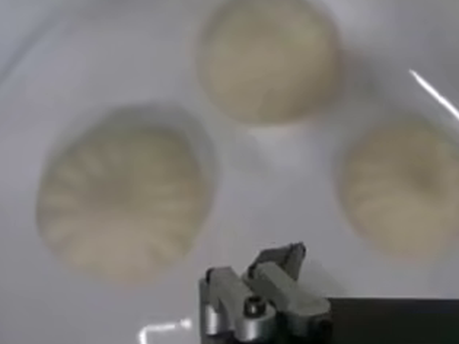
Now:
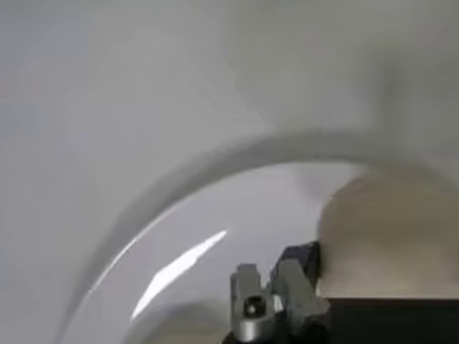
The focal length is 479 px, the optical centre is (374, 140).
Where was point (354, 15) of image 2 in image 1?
out of view
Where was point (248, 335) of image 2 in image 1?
on the gripper
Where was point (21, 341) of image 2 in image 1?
out of view
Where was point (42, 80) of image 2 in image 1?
out of view
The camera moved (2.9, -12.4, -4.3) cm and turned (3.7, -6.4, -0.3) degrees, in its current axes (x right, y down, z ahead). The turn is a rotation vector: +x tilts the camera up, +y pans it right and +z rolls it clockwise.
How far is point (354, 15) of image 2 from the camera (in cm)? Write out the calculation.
Same point in image 1: out of view, so can't triangulate
Depth ~ 37.6 cm
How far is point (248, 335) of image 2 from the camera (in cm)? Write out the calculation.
Same point in image 1: it moves with the camera, so can't triangulate
Depth ~ 14.6 cm
